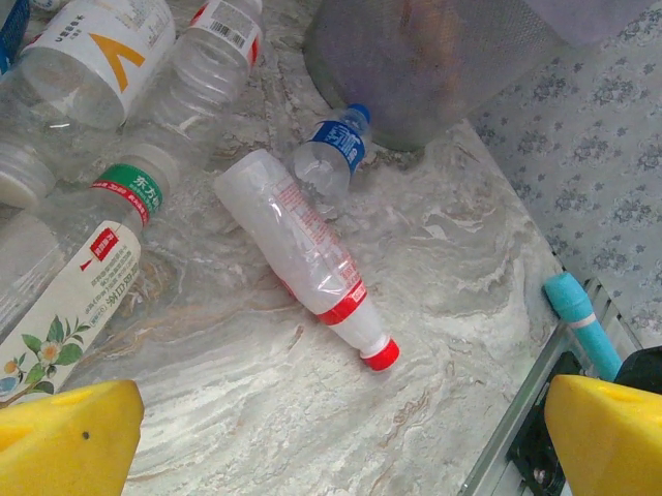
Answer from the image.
Question: If the gripper moved right, as seen from its wrist camera, would that carry it toward the tea-label bottle at (72, 279)?
Answer: no

Question: If you pan a magnifier upward starting at the photo's bottom edge, which of the tea-label bottle at (72, 279) or the small blue-capped bottle at (331, 155) does it pass over first?
Answer: the tea-label bottle

Question: Suppose the image were accidentally flipped horizontally. Would the small blue-capped bottle at (331, 155) then show up to the left or right of the tea-label bottle at (72, 279)?
Answer: left

